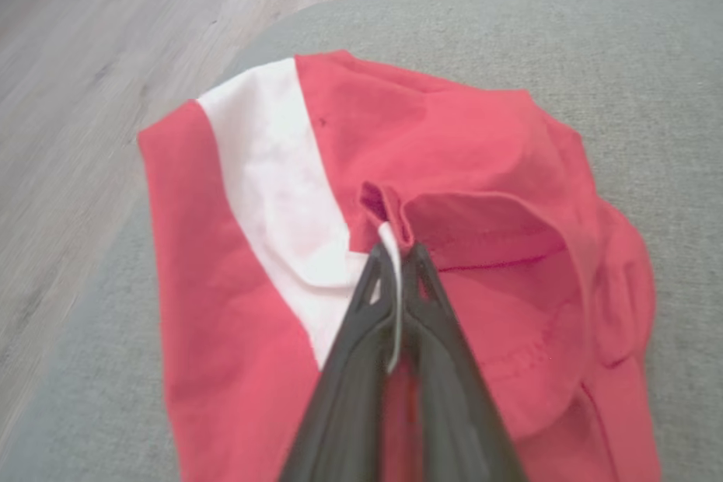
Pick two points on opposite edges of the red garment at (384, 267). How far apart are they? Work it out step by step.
Physical span ≈ 15.1 cm
Opposite edges: (157, 267), (651, 267)
Apparent span = 651 - 157 = 494 px
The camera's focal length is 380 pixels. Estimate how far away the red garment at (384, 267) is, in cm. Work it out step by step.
Distance from the camera = focal length × physical span / apparent span = 380 × 15.1 / 494 = 11.6 cm
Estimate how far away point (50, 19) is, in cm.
108.9
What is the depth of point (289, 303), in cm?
12.2
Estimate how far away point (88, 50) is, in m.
0.965
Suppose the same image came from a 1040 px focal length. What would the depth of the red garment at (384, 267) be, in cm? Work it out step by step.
Distance from the camera = focal length × physical span / apparent span = 1040 × 15.1 / 494 = 31.8 cm
